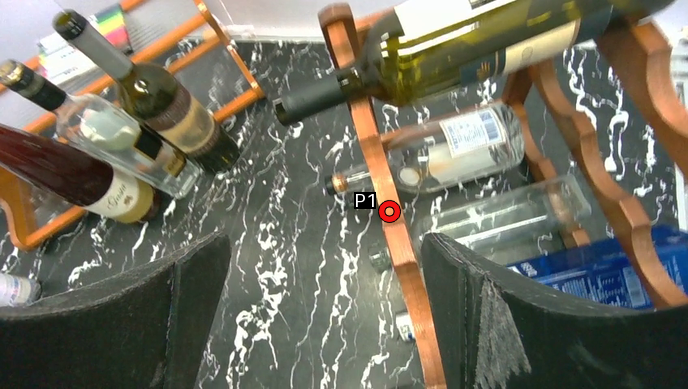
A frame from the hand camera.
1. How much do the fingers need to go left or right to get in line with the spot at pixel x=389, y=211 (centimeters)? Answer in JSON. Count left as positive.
{"left_cm": -4.1}
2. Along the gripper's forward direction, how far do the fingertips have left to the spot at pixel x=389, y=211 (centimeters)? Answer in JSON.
{"result_cm": 7.2}
